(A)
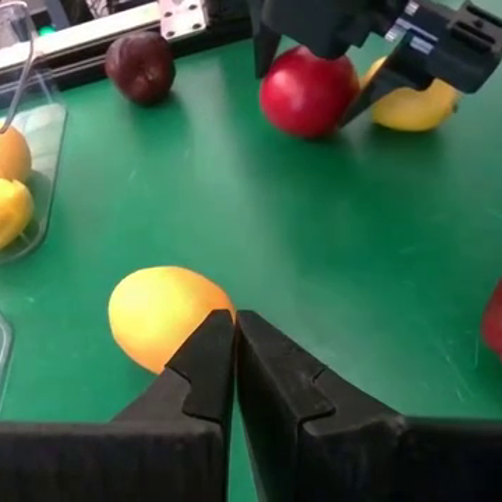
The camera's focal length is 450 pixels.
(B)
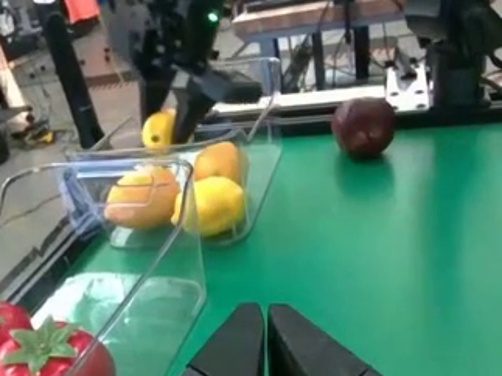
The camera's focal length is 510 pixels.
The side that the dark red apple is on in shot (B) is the right.
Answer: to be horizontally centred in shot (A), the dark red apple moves right.
